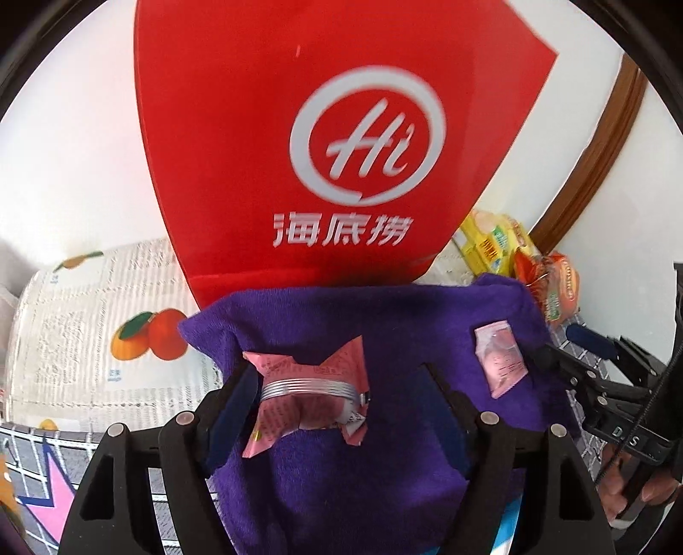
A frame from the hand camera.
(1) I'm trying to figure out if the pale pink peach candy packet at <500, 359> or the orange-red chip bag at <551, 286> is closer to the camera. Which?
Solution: the pale pink peach candy packet
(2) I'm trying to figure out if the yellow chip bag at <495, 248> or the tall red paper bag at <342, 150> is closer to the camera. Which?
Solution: the tall red paper bag
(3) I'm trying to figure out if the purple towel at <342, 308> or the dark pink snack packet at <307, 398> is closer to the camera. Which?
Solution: the dark pink snack packet
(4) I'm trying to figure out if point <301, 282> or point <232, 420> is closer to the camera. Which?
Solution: point <232, 420>
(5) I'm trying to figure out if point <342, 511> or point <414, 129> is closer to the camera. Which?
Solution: point <414, 129>
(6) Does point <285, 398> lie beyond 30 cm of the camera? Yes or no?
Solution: no
